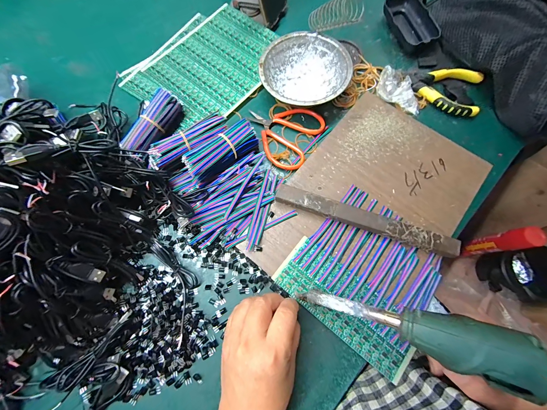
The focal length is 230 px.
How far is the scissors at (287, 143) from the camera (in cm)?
33.6
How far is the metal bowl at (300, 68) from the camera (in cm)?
34.4
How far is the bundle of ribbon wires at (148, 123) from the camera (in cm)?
31.9
